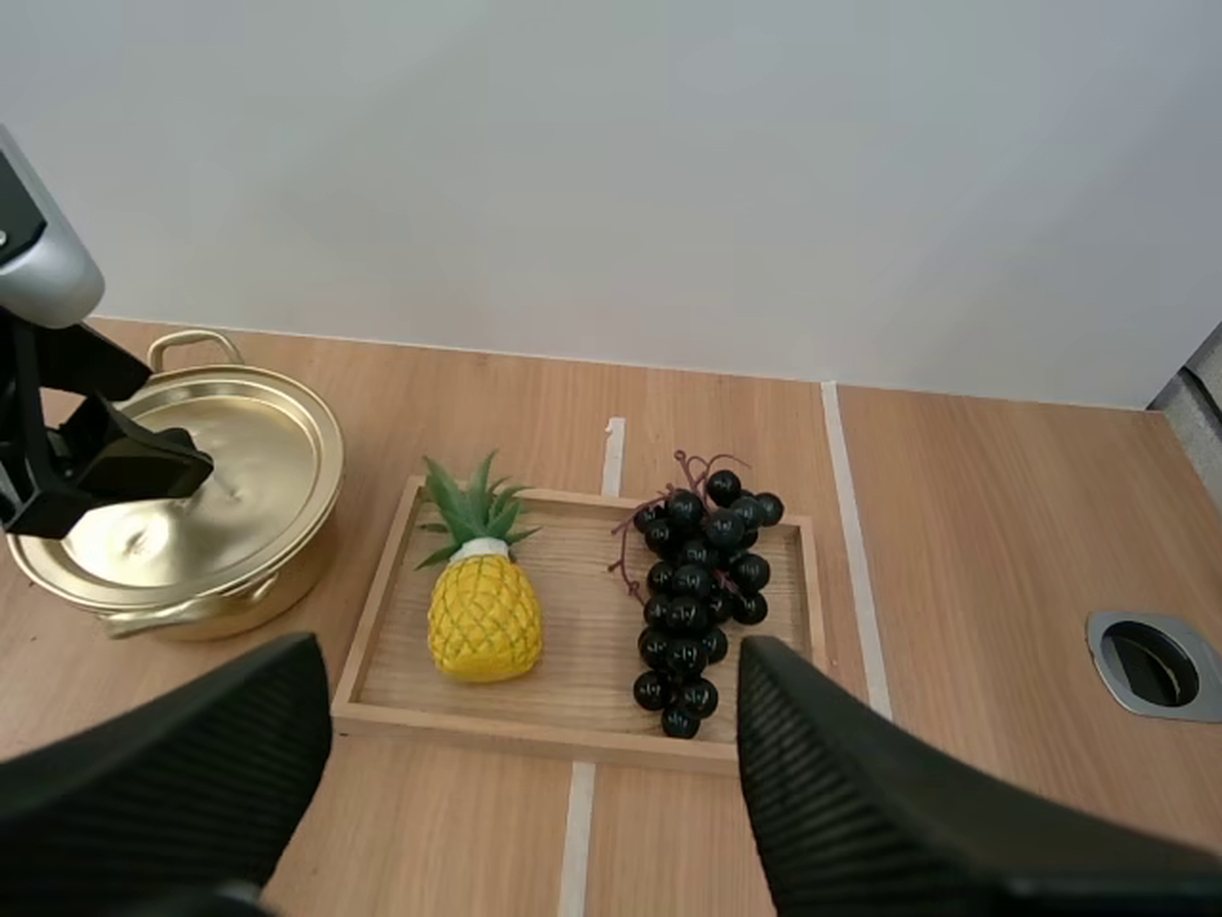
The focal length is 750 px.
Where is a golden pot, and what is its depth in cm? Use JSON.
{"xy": [205, 564], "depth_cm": 37.8}
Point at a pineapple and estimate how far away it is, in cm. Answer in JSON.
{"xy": [485, 621], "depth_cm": 37.2}
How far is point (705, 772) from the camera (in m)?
0.393
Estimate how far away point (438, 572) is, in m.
0.454
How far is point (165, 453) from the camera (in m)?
0.355
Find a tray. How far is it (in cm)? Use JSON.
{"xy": [575, 711], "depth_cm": 40.3}
